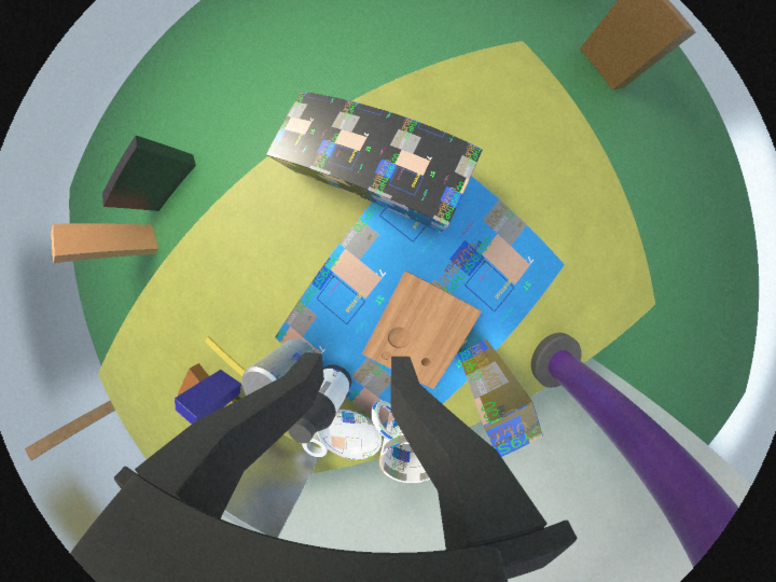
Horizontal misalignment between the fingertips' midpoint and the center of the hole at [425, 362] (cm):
11.3
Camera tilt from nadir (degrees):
11
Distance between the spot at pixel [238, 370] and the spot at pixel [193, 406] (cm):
12.2
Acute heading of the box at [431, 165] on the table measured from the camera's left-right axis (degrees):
25
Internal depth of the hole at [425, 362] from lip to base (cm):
0.9
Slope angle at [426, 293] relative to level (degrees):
0
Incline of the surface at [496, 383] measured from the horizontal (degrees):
90
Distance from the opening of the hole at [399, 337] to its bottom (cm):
0.7
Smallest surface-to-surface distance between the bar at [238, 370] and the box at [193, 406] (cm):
2.2
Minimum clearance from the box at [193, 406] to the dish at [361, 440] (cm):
17.5
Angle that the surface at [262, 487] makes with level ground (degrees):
90
